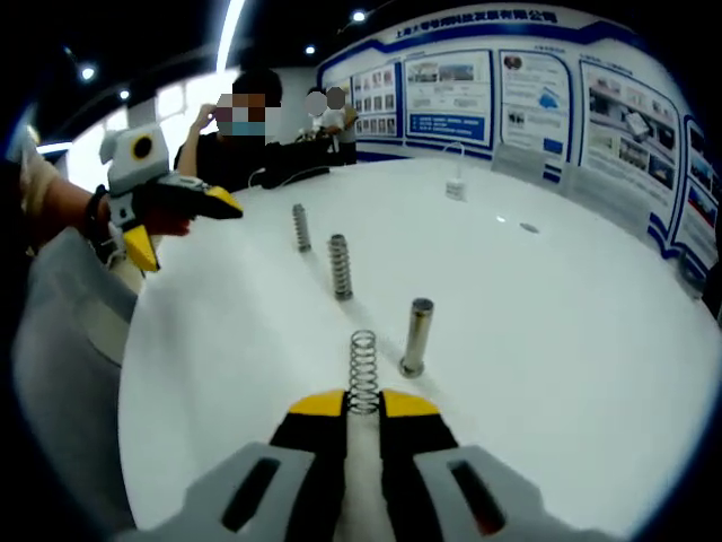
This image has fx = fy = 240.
pixel of the bare pin: (417, 333)
the spot at (513, 227) depth from viewpoint: 0.337 metres
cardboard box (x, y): not in frame
